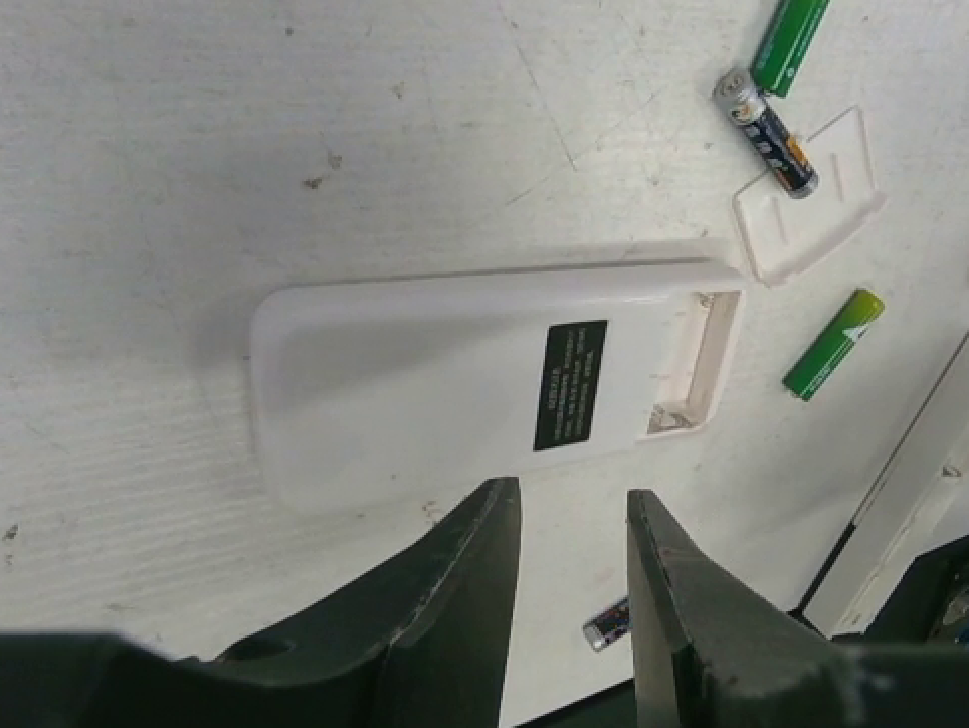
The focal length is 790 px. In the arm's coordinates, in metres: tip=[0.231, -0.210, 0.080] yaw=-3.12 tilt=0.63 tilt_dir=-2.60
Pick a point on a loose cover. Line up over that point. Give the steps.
Loose cover: at (819, 228)
Where the gripper would land: (462, 383)
Error right in the image ≈ 0.125 m
Error up in the image ≈ 0.009 m
Image right, in the arm's axes = (cos(yaw), sin(yaw)) = (cos(-3.12), sin(-3.12)) = (-1.000, -0.022)
Image up, in the arm's axes = (-sin(yaw), cos(yaw)) = (0.022, -1.000)
Move = error right · image right + error up · image up = 0.125 · (-1.000, -0.022) + 0.009 · (0.022, -1.000) = (-0.125, -0.012) m
Target = tip + move = (0.231, -0.210) + (-0.125, -0.012) = (0.106, -0.222) m
Length of the move = √((-0.125)² + (-0.012)²) = 0.126 m
Lined up before the move (within 0.02 m)? 0.126 ≥ 0.02, so no
